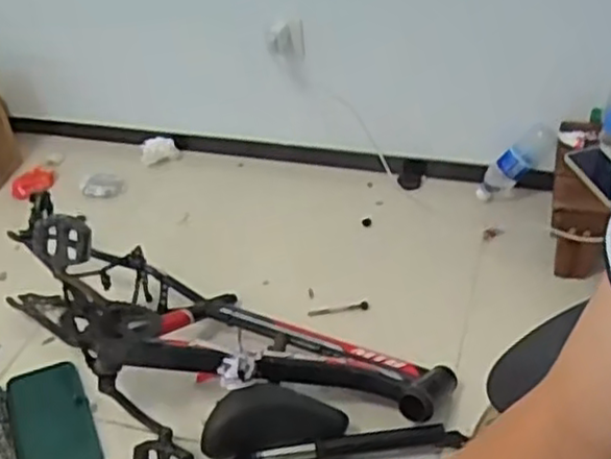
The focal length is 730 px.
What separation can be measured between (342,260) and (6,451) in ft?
2.321

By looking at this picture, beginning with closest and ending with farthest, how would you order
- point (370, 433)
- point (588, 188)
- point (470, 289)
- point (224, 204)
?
point (370, 433)
point (588, 188)
point (470, 289)
point (224, 204)

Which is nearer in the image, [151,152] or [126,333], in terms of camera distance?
[126,333]

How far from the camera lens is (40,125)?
201.9 cm

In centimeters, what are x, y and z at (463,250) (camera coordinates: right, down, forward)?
(32.4, 4.4, 149.9)

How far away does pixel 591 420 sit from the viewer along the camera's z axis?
34.2 cm

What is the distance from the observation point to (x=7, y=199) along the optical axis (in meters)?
1.830

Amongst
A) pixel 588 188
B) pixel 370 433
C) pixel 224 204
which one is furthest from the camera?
pixel 224 204

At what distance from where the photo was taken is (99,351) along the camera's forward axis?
3.834ft

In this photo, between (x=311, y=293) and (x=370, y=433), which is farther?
(x=311, y=293)

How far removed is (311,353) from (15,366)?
558 millimetres

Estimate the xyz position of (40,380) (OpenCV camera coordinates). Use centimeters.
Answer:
(-47.6, 27.0, 133.6)

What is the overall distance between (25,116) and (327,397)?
4.200 ft

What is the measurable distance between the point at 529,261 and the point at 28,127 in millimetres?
1378

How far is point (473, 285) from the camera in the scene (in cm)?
146.0

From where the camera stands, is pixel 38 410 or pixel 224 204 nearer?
pixel 38 410

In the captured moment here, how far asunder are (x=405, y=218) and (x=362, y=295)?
0.242 metres

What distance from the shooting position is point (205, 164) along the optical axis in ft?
5.853

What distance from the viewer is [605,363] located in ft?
1.100

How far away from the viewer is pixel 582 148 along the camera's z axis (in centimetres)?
141.8

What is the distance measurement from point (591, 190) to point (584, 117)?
0.841ft

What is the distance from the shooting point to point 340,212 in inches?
63.13

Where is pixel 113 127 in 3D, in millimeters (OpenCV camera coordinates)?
(-492, -260, 1889)
